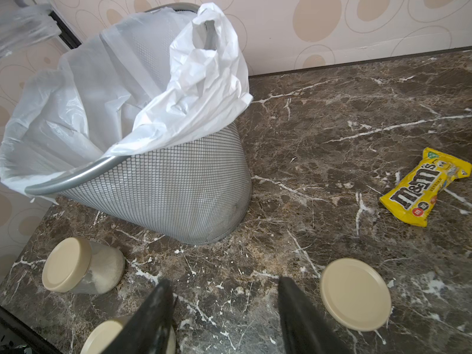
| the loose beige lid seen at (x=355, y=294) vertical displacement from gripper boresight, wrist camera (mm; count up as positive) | -165 |
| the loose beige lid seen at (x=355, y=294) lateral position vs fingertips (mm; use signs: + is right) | +175 |
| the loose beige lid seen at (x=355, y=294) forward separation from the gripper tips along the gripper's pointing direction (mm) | 112 |
